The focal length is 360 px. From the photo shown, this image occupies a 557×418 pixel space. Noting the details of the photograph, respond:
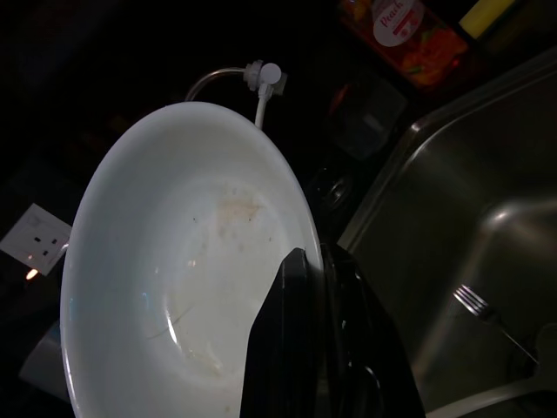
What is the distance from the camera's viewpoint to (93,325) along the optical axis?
164mm

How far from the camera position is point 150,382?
155 millimetres

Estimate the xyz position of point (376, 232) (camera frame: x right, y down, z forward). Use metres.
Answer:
(0.139, 0.040, 0.510)

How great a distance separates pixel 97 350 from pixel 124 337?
0.47 inches

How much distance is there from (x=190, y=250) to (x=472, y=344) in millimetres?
442

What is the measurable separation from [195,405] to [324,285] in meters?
0.098

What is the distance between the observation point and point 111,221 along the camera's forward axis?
0.557ft

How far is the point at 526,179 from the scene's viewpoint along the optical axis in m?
0.480

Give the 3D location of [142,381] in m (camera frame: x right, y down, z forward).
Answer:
(-0.062, 0.079, 0.156)

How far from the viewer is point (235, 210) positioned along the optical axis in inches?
5.91

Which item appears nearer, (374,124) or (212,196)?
(212,196)

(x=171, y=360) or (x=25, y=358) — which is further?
(x=25, y=358)

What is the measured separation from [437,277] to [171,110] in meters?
0.492

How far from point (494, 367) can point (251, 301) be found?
422 millimetres

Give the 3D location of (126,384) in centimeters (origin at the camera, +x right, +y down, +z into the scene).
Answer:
(-6.8, 8.0, 15.4)

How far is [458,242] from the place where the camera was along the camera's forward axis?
0.528 meters

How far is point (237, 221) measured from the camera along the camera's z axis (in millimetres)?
150

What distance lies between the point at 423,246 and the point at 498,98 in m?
0.220

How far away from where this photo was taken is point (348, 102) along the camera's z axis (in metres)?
0.571

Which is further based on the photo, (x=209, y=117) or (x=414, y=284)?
(x=414, y=284)

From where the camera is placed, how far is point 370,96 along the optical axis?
58.3 cm

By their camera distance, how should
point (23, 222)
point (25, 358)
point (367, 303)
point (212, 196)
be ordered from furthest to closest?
point (23, 222), point (25, 358), point (212, 196), point (367, 303)

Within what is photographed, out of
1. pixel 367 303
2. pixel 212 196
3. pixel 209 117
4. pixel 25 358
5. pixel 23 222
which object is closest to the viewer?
pixel 367 303
